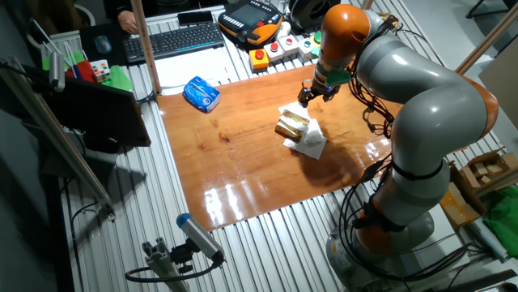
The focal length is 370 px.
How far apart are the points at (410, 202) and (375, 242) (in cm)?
15.9
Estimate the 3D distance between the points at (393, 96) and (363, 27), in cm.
22.8
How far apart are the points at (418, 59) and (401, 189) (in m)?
0.296
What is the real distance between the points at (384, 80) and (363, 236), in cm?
40.8
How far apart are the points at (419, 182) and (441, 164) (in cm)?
5.9
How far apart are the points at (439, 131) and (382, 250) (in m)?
0.396
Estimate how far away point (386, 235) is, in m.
0.927
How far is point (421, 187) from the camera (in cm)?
81.7
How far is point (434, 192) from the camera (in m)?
0.823
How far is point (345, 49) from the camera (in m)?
0.995
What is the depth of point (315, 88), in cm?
122.4
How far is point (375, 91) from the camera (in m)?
0.868
